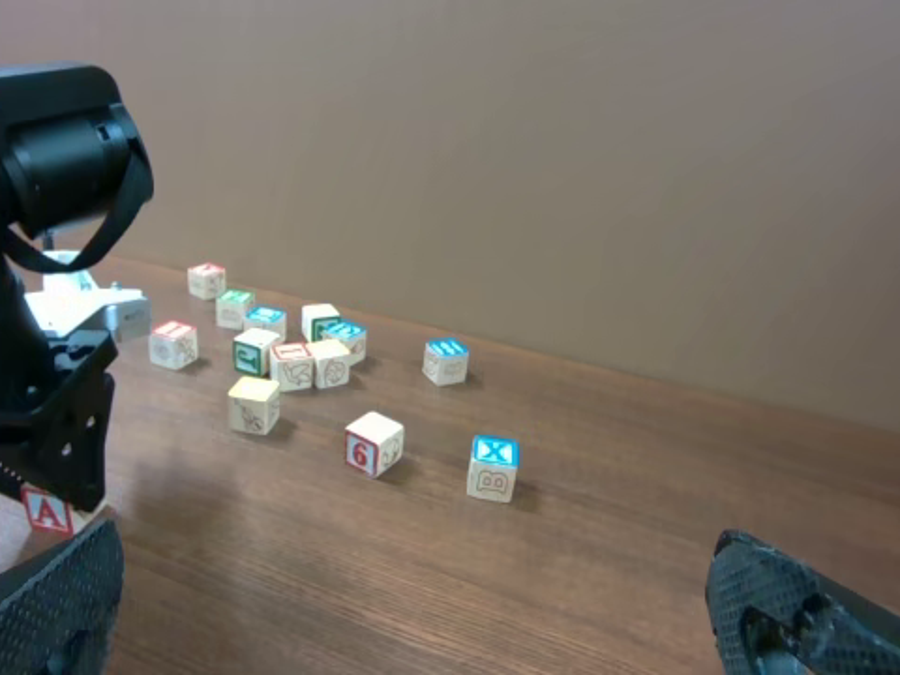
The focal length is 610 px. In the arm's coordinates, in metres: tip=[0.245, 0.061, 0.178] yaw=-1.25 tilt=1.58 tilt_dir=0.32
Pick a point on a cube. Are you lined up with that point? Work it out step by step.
Cube: pixel (374, 432)
Going straight down, the gripper lands: below the image
Gap right in the image ≈ -0.012 m
Gap up in the image ≈ 0.278 m
Image right, in the arm's axes = (cos(yaw), sin(yaw)) = (cos(-1.25), sin(-1.25)) = (0.315, -0.949)
Image up, in the arm's axes = (-sin(yaw), cos(yaw)) = (0.949, 0.315)
Move = gap right × image right + gap up × image up = -0.012 × (0.315, -0.949) + 0.278 × (0.949, 0.315) = (0.260, 0.099) m
Target = tip + move = (0.245, 0.061) + (0.260, 0.099) = (0.505, 0.160) m
Length of the move = √(0.260² + 0.099²) = 0.278 m
Lined up (within 0.02 m)? 0.278 ≥ 0.02, so no
